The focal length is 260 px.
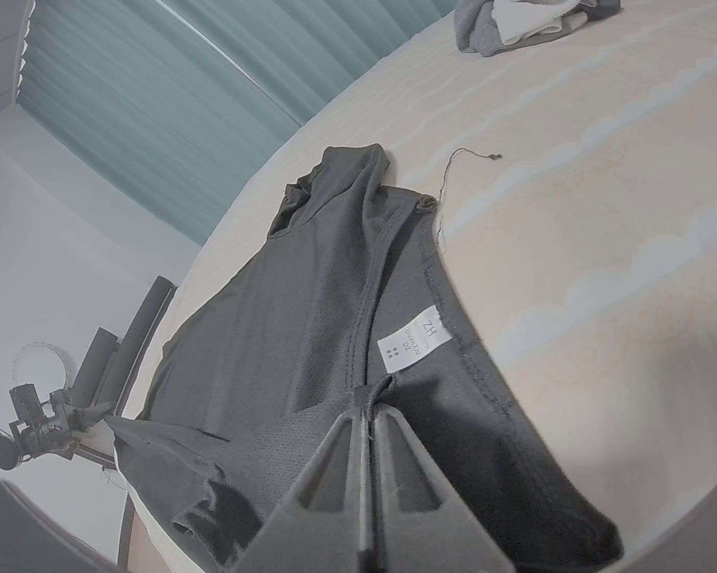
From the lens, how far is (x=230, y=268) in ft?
1.488

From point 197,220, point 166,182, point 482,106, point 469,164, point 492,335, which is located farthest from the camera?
point 197,220

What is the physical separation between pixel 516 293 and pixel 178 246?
9.281ft

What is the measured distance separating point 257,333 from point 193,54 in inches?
74.11

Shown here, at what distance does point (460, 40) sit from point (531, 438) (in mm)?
451

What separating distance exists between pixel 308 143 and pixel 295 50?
1011 millimetres

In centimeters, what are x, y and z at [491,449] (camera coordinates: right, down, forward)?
(4.2, 5.3, 7.2)

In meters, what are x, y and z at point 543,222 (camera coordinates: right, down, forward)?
(0.083, -0.028, 0.101)

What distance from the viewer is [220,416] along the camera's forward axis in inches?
7.55

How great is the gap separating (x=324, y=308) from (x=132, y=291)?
2.526m

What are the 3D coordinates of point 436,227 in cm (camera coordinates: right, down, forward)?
(4.6, -3.4, 14.8)

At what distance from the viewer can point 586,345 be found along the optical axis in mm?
70

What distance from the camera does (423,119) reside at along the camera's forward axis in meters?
0.241

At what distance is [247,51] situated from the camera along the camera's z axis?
1.096m

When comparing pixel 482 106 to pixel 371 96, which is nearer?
pixel 482 106

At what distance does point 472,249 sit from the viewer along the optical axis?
4.85 inches

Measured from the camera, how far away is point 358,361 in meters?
0.130

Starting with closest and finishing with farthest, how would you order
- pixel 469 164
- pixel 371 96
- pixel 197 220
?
pixel 469 164 < pixel 371 96 < pixel 197 220

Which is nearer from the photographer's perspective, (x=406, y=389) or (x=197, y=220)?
(x=406, y=389)

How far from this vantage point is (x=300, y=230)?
0.283m

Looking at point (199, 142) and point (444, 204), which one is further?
point (199, 142)

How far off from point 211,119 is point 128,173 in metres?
1.026

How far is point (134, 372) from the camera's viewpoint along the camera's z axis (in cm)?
159.5
